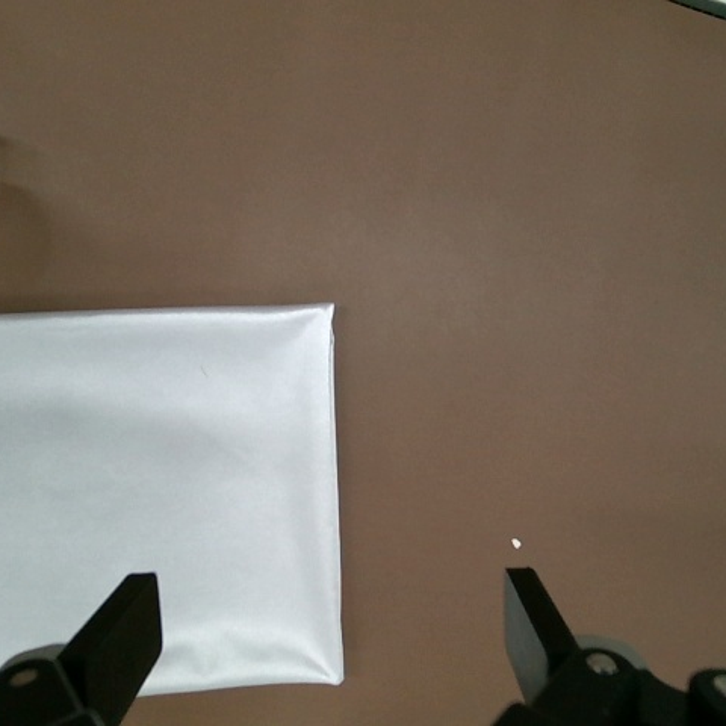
### How far the fingers are from the cloth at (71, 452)?
1) 41.7 cm
2) 21.4 cm
3) 81.4 cm
4) 11.0 cm
1

